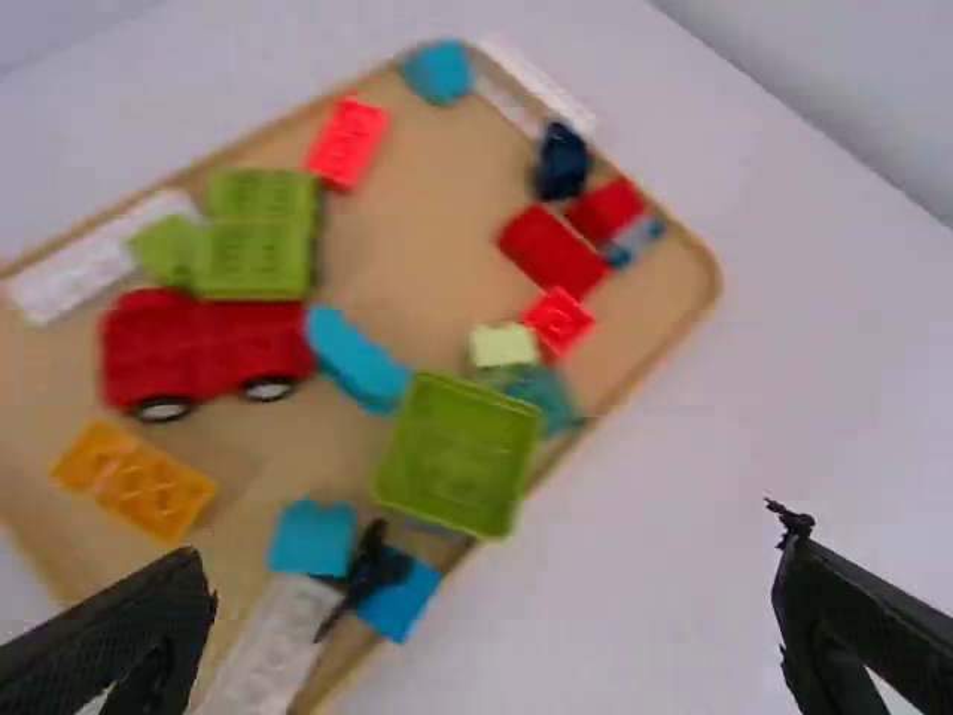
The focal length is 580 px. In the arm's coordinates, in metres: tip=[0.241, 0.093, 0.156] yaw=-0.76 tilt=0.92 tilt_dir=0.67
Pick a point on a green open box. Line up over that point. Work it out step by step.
Green open box: at (457, 455)
Where the gripper would land: (422, 616)
Error right in the image ≈ 0.014 m
Error up in the image ≈ 0.071 m
Image right, in the arm's axes = (cos(yaw), sin(yaw)) = (cos(-0.76), sin(-0.76)) = (0.725, -0.689)
Image up, in the arm's axes = (-sin(yaw), cos(yaw)) = (0.689, 0.725)
Move = error right × image right + error up × image up = 0.014 × (0.725, -0.689) + 0.071 × (0.689, 0.725) = (0.059, 0.042) m
New position = tip + move = (0.241, 0.093) + (0.059, 0.042) = (0.300, 0.135) m
Length of the move = √(0.059² + 0.042²) = 0.072 m
Already lined up (within 0.02 m)? 0.072 ≥ 0.02, so no
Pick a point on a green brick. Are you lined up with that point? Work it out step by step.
Green brick: at (256, 234)
Where the gripper would land: (422, 616)
Error right in the image ≈ -0.092 m
Error up in the image ≈ 0.176 m
Image right, in the arm's axes = (cos(yaw), sin(yaw)) = (cos(-0.76), sin(-0.76)) = (0.725, -0.689)
Image up, in the arm's axes = (-sin(yaw), cos(yaw)) = (0.689, 0.725)
Move = error right × image right + error up × image up = -0.092 × (0.725, -0.689) + 0.176 × (0.689, 0.725) = (0.055, 0.191) m
New position = tip + move = (0.241, 0.093) + (0.055, 0.191) = (0.296, 0.284) m
Length of the move = √(0.055² + 0.191²) = 0.199 m
Lined up (within 0.02 m)? 0.199 ≥ 0.02, so no
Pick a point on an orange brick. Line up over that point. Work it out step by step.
Orange brick: at (134, 480)
Where the gripper would land: (422, 616)
Error right in the image ≈ -0.128 m
Error up in the image ≈ 0.053 m
Image right, in the arm's axes = (cos(yaw), sin(yaw)) = (cos(-0.76), sin(-0.76)) = (0.725, -0.689)
Image up, in the arm's axes = (-sin(yaw), cos(yaw)) = (0.689, 0.725)
Move = error right × image right + error up × image up = -0.128 × (0.725, -0.689) + 0.053 × (0.689, 0.725) = (-0.056, 0.127) m
New position = tip + move = (0.241, 0.093) + (-0.056, 0.127) = (0.185, 0.220) m
Length of the move = √((-0.056)² + 0.127²) = 0.139 m
Already lined up (within 0.02 m)? 0.139 ≥ 0.02, so no
